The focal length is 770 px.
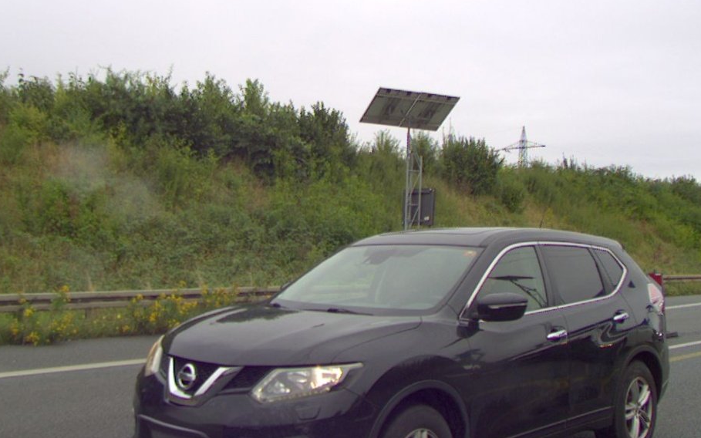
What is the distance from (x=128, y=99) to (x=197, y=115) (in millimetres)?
2448

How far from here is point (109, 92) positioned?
24982 mm

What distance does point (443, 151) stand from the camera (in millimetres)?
41510

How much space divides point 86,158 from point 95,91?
3297mm

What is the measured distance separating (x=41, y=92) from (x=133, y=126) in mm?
3103

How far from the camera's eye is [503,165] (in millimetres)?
42494

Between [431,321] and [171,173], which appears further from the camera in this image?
[171,173]

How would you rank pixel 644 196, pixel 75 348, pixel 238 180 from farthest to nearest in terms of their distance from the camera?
pixel 644 196
pixel 238 180
pixel 75 348

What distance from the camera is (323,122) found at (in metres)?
33.5

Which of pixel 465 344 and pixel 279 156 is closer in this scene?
pixel 465 344

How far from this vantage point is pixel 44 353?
1047cm

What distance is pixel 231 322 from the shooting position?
174 inches

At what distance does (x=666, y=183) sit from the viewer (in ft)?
192

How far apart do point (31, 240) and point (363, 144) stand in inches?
863

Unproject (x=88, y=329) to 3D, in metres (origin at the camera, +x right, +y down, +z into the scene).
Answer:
(-4.57, 1.85, 12.81)

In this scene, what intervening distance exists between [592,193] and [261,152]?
97.2 ft

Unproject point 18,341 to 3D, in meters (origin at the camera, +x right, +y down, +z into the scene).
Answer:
(-5.30, 1.88, 11.57)

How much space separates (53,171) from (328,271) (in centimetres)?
1787

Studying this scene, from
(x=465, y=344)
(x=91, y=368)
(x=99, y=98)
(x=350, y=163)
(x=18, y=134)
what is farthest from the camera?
(x=350, y=163)

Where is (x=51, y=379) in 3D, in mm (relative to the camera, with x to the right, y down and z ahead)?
(-3431, 1771, 8346)

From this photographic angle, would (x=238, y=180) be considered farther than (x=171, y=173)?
Yes

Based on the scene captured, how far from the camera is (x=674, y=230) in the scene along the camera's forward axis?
51635mm

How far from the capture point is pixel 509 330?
4637mm
